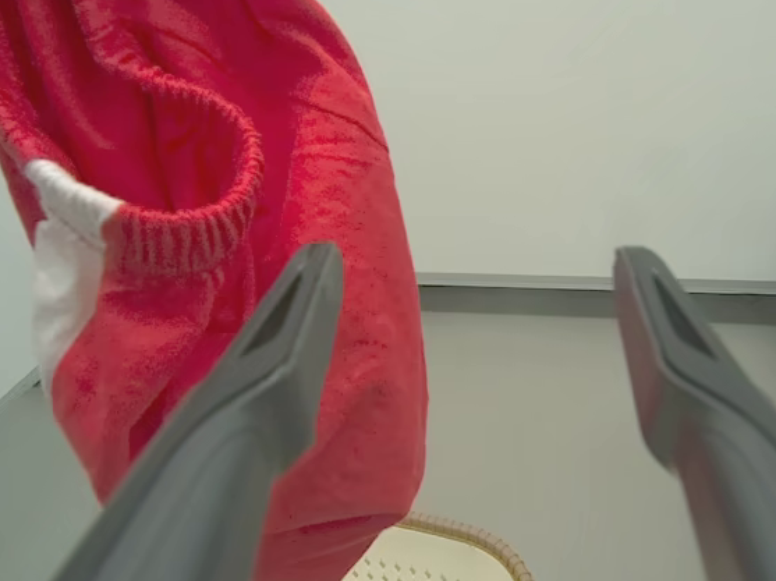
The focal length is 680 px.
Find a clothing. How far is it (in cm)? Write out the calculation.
Position in the image: (153, 52)
Opposite edges: (9, 184), (345, 43)
Size in the image = √((345 − 9)² + (184 − 43)²) = 364 px
Physical size ≈ 8.6 cm
Depth = focal length × physical size / size in the image = 680 × 8.6 / 364 = 16.1 cm
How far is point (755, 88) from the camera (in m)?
0.74
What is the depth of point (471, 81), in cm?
80.3
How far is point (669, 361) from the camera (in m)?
0.09
